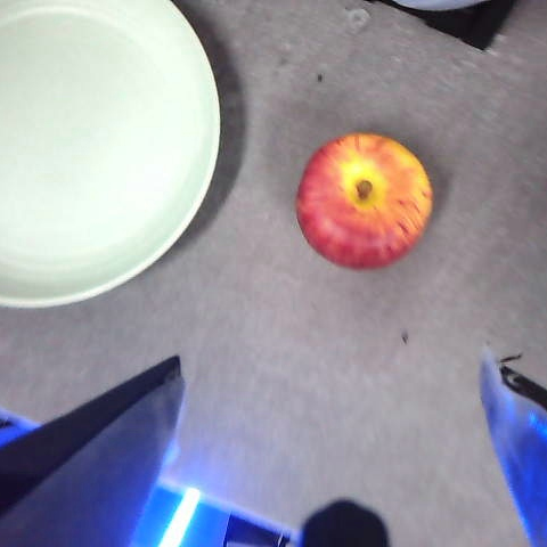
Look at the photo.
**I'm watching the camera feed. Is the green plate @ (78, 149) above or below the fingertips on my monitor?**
above

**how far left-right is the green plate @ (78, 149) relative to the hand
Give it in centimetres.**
left: 15.1 centimetres

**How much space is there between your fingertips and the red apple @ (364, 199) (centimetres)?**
13.6 centimetres

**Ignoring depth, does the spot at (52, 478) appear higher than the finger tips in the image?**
no

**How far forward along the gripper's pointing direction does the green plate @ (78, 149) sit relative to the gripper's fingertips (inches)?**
7.6 inches

